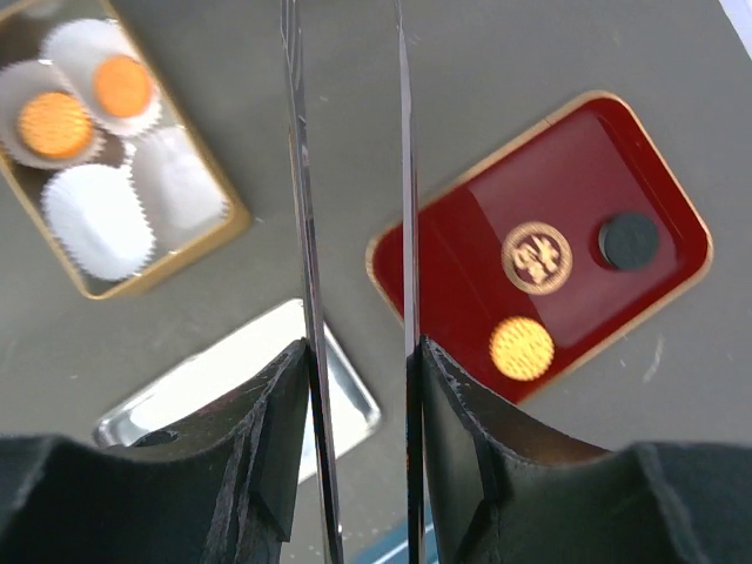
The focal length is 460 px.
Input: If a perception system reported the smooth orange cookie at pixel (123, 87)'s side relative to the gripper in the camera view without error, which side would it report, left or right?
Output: left
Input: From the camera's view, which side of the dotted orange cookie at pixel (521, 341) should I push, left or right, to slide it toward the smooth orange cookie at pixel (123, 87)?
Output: right
